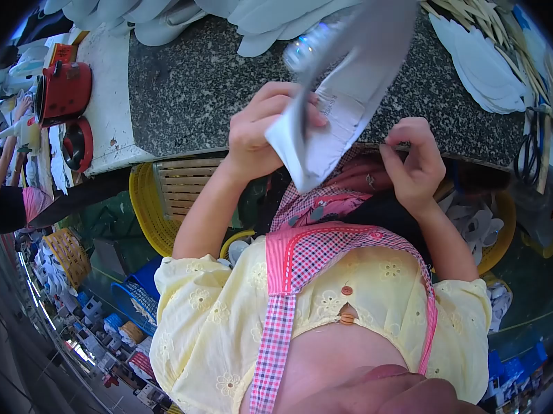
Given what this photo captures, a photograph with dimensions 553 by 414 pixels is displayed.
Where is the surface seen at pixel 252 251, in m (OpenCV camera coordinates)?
(-0.031, 0.058, 0.270)

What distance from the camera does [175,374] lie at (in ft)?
0.46

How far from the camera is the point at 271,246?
249mm

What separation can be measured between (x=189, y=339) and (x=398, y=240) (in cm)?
23.7

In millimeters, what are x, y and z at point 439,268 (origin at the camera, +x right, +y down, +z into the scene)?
(252, 89, 244)

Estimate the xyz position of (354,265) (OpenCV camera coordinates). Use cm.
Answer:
(9.3, 6.8, 23.3)

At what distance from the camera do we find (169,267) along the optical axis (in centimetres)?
24.6

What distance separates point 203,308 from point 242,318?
0.05m

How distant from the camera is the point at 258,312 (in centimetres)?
19.4

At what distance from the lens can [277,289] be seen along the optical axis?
7.89 inches

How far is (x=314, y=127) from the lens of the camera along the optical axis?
178 millimetres

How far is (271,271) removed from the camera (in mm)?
219

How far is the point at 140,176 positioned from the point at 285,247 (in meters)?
1.10

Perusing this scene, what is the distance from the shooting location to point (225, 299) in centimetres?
19.9

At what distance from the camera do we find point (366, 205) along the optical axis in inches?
14.88

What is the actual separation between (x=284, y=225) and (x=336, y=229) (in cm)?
14.4

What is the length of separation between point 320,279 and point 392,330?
0.333 ft
